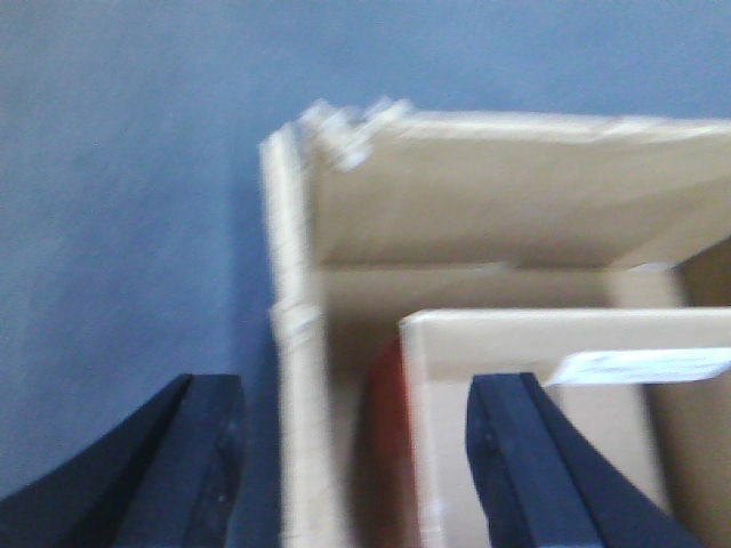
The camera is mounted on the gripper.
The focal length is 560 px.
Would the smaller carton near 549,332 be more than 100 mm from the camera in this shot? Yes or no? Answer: Yes.
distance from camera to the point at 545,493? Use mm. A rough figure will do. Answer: 76
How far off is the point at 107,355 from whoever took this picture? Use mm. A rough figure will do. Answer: 379
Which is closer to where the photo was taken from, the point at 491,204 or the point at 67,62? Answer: point at 491,204
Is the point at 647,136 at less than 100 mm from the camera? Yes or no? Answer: No.
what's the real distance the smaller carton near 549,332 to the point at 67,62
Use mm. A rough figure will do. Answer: 456
